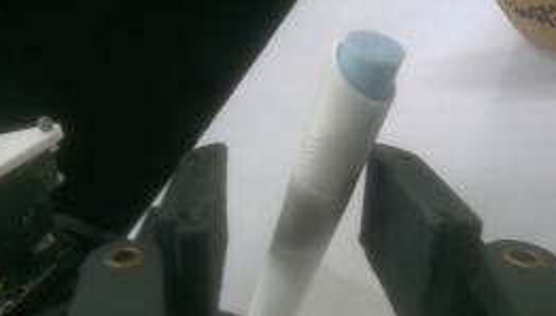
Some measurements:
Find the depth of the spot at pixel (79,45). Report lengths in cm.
Approx. 113.0 centimeters
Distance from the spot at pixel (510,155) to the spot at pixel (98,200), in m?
Approx. 1.128 meters
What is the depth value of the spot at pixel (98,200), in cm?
Approx. 117.8 centimeters
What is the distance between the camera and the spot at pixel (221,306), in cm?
Approx. 29.8 centimeters
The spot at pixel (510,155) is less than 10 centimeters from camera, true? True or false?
False
